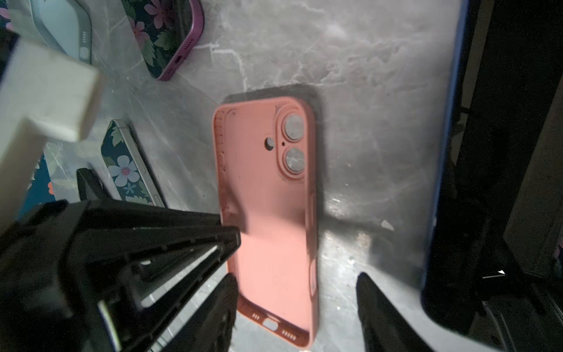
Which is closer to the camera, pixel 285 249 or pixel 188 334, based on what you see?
pixel 188 334

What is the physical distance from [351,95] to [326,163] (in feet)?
0.116

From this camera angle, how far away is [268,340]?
0.533 feet

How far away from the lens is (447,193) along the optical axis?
0.081 metres

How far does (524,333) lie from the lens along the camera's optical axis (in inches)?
3.01

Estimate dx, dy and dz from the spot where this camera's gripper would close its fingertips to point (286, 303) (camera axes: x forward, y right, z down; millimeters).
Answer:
(47, -4, 38)

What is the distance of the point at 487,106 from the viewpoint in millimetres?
71

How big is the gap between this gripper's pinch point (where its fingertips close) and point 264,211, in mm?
50

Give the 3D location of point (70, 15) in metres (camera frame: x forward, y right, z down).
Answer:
(0.216, -0.243, -0.157)

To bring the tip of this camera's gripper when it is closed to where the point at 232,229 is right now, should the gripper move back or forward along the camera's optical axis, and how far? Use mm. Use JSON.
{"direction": "forward", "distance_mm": 41}

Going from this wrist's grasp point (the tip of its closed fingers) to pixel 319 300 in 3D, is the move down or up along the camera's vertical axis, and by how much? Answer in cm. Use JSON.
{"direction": "down", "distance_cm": 2.9}

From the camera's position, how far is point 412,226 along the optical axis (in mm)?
96

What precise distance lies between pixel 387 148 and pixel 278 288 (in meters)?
0.115

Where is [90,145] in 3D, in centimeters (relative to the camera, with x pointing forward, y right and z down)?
(27.8, -28.6, -3.3)

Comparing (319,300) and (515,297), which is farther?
(319,300)

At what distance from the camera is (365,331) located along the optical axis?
8.4 centimetres

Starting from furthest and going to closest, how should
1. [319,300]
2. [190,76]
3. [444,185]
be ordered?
[190,76] > [319,300] > [444,185]

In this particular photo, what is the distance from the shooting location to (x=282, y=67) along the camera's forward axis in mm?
113

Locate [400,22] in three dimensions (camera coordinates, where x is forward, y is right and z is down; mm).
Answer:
(84, 45, -59)

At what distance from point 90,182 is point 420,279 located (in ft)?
1.302

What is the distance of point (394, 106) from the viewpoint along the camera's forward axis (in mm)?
90

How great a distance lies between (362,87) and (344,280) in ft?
0.333

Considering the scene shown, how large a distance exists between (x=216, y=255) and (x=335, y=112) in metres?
0.111

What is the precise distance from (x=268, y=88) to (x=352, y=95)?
51 mm

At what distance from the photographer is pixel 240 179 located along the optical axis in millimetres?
139

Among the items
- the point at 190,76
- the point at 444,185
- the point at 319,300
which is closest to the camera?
the point at 444,185

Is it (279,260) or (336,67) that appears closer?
(336,67)
